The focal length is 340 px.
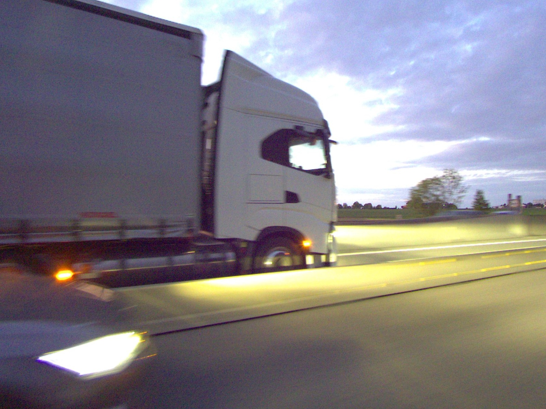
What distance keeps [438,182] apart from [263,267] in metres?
50.3

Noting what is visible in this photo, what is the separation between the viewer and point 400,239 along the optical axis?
12.8 metres

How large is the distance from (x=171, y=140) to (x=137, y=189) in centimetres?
86

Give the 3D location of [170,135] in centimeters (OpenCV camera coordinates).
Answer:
(-146, -94, 496)

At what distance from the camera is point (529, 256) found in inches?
322

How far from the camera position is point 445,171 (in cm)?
5113

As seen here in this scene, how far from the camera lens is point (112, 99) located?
4.72 m

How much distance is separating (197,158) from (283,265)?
3.94m

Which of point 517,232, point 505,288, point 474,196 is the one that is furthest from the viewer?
point 474,196

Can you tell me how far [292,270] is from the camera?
25.4 feet

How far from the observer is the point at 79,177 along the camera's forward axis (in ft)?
14.7

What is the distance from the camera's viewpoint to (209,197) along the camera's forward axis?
17.6ft

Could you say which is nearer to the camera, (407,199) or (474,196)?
(407,199)

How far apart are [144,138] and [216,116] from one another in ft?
3.77

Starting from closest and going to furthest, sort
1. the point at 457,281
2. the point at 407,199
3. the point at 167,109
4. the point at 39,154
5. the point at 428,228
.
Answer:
the point at 39,154
the point at 167,109
the point at 457,281
the point at 428,228
the point at 407,199

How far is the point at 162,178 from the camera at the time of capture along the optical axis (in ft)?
16.4

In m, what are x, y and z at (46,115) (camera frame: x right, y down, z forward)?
(-2.75, -1.04, 4.29)

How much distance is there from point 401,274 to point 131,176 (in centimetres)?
460

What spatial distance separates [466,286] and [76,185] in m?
6.79

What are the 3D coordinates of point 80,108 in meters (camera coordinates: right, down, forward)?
(-2.42, -1.16, 4.45)

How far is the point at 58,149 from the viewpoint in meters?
4.45

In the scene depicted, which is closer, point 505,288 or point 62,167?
point 62,167

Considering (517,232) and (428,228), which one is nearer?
(428,228)
